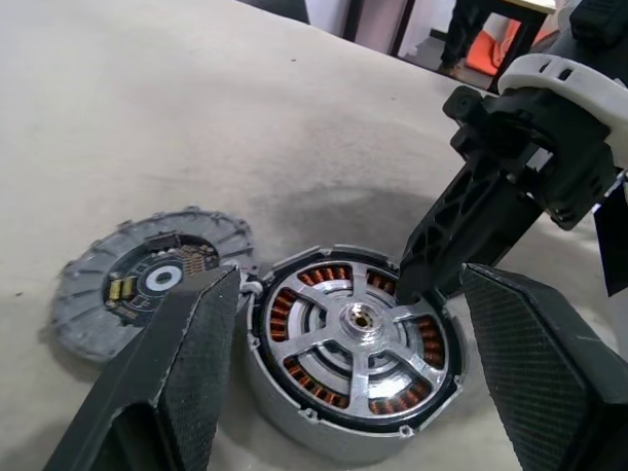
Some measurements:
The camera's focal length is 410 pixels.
How far apart, point to point, are the motor housing seen at (353, 368) and the spot at (251, 145) in mm? A rough figure will do. Digits only.
=> 191
Find the distance between the spoked rotor seen at (355, 331) and the camera. In mm, please. A rough figure will do. Digits only.
=> 141
Determine whether the lid seen at (146, 281) is positioned at a distance of less than 100 mm from the camera.
=> no
Estimate the distance from the camera to the motor housing seen at (353, 368). In mm, please. A rough figure will do. Digits only.
=> 133
Camera-to-spot at (66, 319) range in mm? A rough figure will do. Digits only.
=> 144
What is the depth value of the spot at (594, 352) in mm? A rough figure will do. Digits only.
=> 62
Tell me how much more distant the spot at (251, 145) is than the spot at (603, 449). In mm, please. A rough figure will do. Digits only.
=> 223
